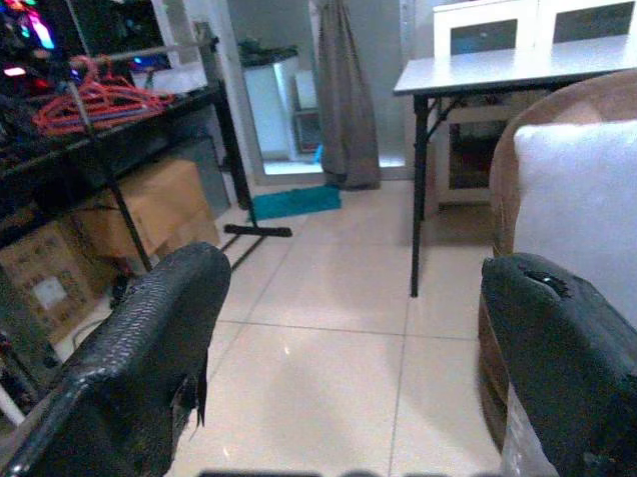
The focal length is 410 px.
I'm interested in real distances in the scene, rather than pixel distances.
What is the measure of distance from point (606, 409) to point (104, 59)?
53.27 inches

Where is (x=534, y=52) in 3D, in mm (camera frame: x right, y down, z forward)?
(674, -581, 1257)

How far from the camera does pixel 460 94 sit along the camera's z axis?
100.8cm

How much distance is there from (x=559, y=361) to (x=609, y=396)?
1.2 cm

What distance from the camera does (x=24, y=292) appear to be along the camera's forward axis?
129.7 cm

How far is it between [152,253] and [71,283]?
0.288 metres

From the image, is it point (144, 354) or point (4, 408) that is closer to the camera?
point (144, 354)

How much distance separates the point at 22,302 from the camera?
1027mm

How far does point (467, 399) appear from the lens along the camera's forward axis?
39.51 inches

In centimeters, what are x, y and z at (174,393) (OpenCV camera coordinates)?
(-2.3, 2.5, 6.7)

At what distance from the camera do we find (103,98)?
1144mm

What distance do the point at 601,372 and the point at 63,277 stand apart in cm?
164.9

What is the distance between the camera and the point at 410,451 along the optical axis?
920 mm

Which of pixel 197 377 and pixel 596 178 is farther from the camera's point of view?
pixel 596 178

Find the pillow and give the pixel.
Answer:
(578, 209)

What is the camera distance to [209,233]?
178.3 cm

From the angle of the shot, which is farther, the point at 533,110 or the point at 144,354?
the point at 533,110

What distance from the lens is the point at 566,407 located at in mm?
69
